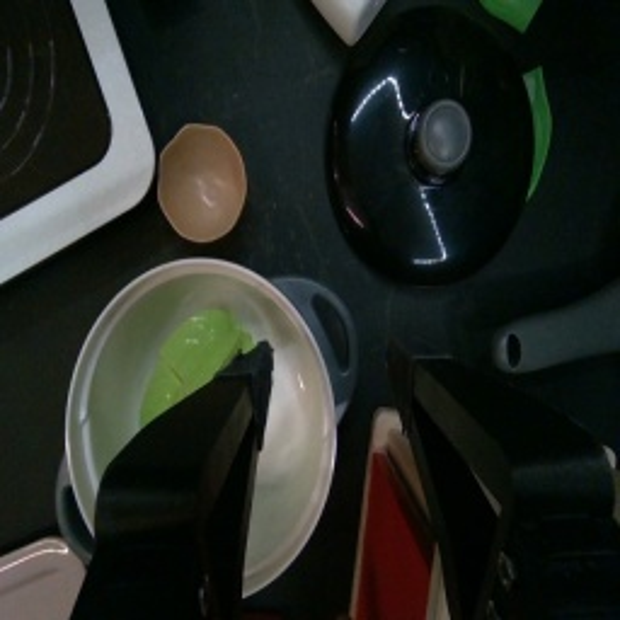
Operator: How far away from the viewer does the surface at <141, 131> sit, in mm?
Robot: around 186 millimetres
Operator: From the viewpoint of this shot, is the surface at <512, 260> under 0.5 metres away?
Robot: yes
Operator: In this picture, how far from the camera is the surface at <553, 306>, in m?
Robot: around 0.229 metres
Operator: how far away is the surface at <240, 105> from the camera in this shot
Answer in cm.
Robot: around 22.1 centimetres
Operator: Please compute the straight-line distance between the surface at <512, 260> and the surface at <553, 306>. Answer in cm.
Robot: around 3.3 centimetres
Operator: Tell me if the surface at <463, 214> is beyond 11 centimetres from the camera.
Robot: yes
